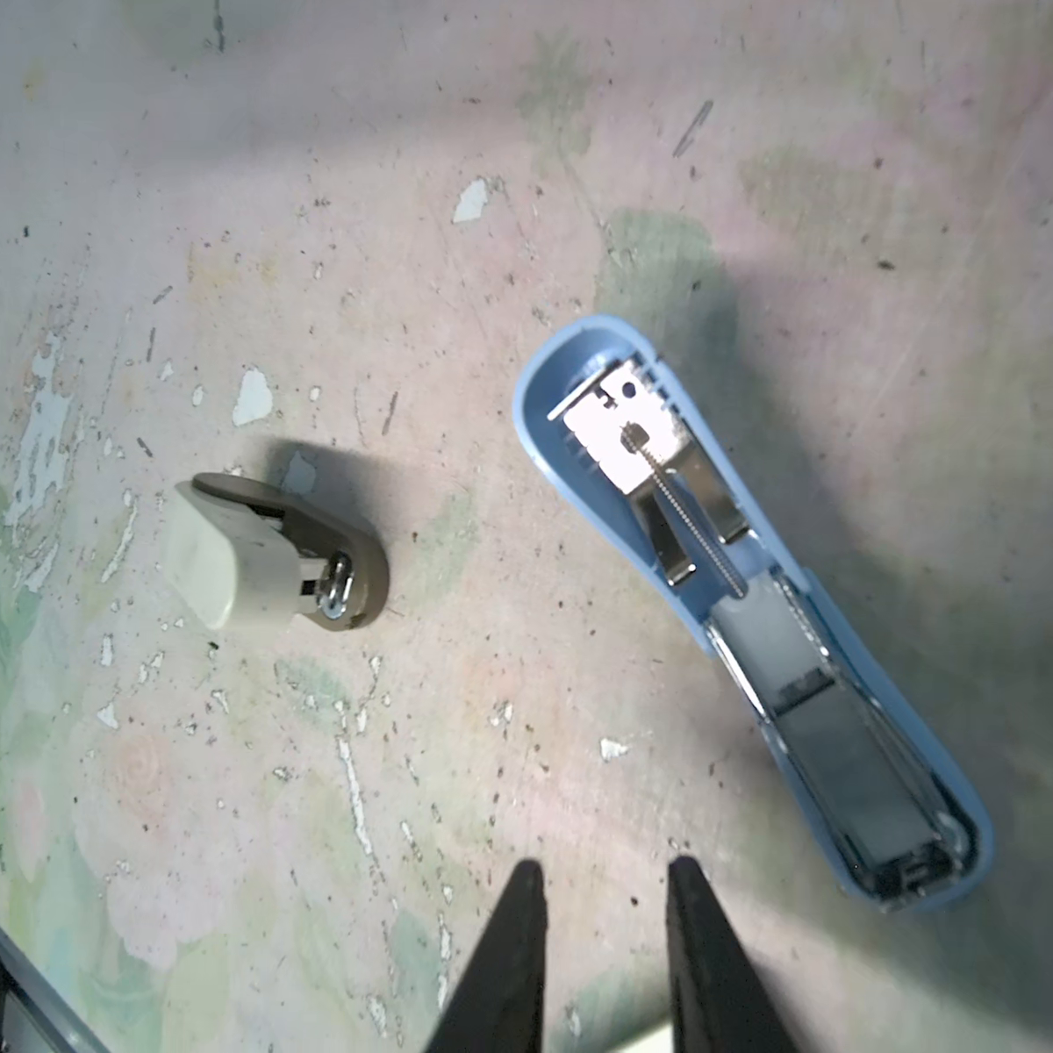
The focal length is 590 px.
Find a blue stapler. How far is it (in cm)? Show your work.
Position in the image: (615, 436)
Edges: (548, 341), (953, 898)
Apparent span = √((953 - 548)² + (898 - 341)²) = 689 px
Physical span ≈ 11.1 cm
Depth = focal length · physical span / apparent span = 590 · 11.1 / 689 = 9.5 cm
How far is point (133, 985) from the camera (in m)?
0.23
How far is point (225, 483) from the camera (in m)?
0.17
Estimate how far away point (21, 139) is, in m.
0.28
